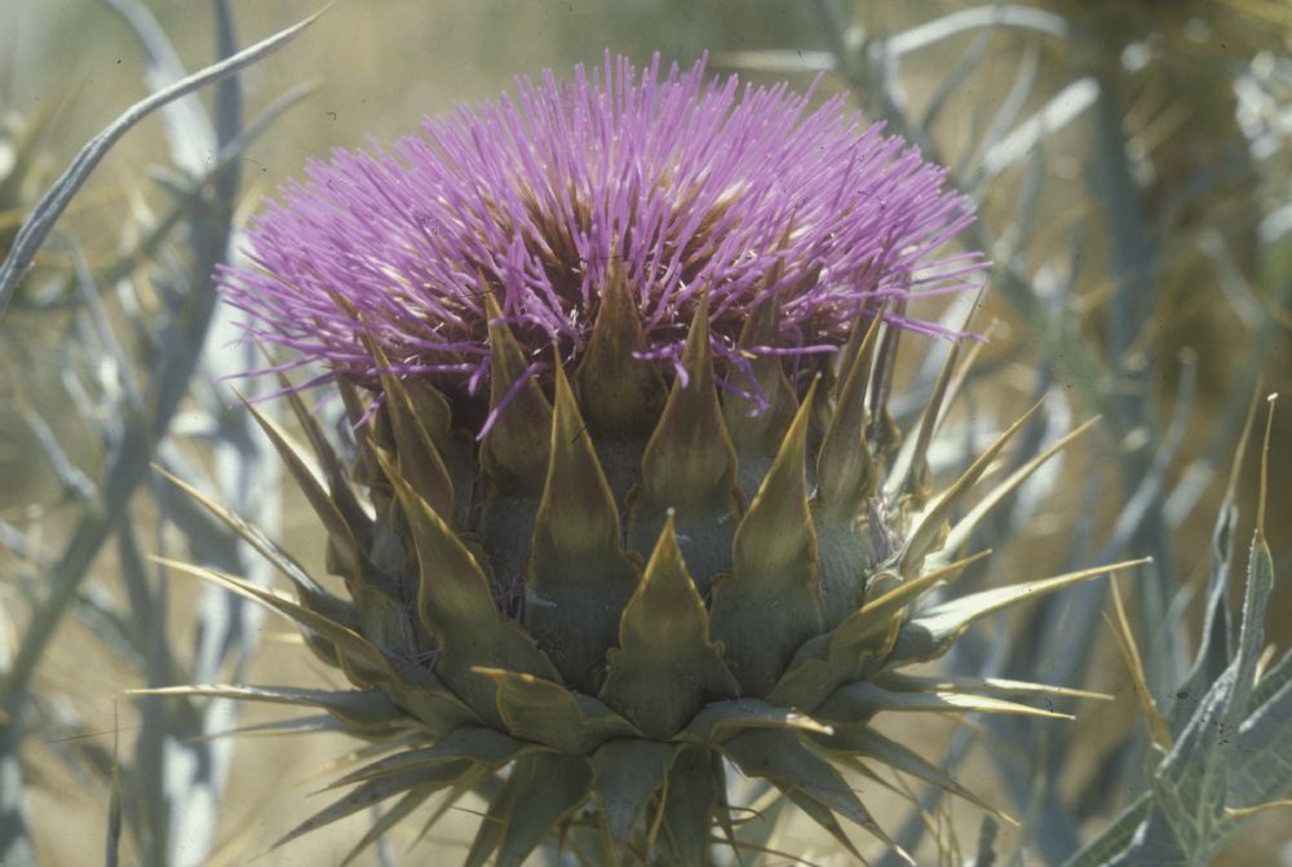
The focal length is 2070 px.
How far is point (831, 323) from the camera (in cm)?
18.1
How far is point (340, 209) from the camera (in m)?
0.183
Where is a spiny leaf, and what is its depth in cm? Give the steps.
Position in the image: (576, 554)
Edge pixels: (558, 358), (584, 691)
Size in pixels = sqrt((584 - 558)**2 + (691 - 358)**2) = 334 px
Physical size ~ 2.7 cm
Depth = focal length * physical size / size in pixels = 2070 * 2.7 / 334 = 16.7 cm
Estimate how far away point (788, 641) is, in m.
0.168
